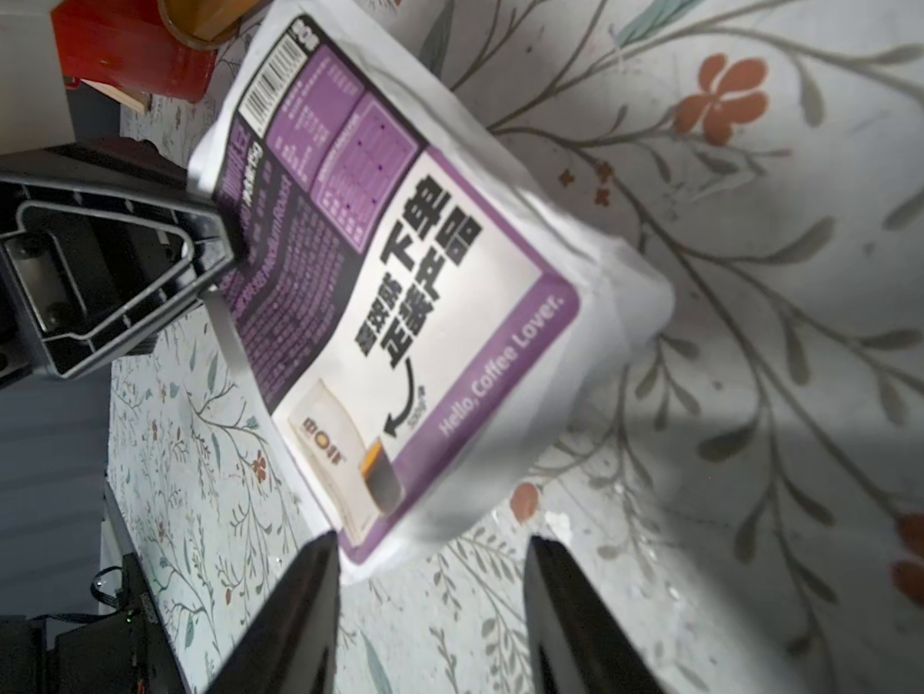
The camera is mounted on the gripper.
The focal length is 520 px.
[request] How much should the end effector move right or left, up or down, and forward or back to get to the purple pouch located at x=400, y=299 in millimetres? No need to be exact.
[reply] The move is 8 mm left, 40 mm up and 23 mm forward.
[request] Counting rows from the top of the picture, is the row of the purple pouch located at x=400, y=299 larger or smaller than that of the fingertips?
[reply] The row number is smaller for the purple pouch located at x=400, y=299.
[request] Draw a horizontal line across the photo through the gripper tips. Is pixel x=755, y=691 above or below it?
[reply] Pixel x=755, y=691 appears below the gripper tips in the photo.
